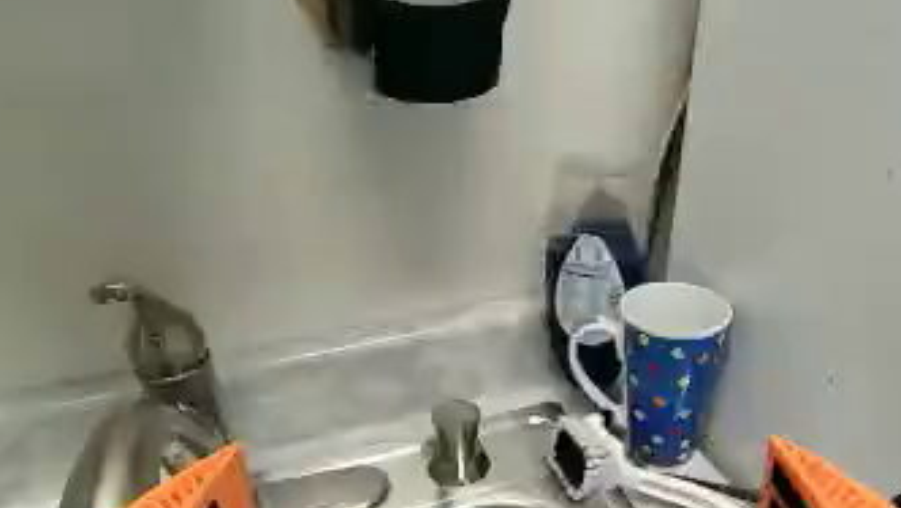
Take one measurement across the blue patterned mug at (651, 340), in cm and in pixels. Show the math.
True span ≈ 12.0 cm
Endpoints: (623, 299), (705, 417)
Span in pixels = √((705 − 623)² + (417 − 299)²) = 144 px
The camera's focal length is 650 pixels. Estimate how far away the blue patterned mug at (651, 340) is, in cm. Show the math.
Distance = focal length × true span ÷ span in pixels = 650 × 12.0 ÷ 144 = 54.2 cm
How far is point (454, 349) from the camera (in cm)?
61.8
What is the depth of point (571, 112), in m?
0.57
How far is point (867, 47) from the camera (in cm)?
37.0
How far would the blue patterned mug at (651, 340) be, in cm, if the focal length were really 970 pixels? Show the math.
Distance = focal length × true span ÷ span in pixels = 970 × 12.0 ÷ 144 = 80.8 cm
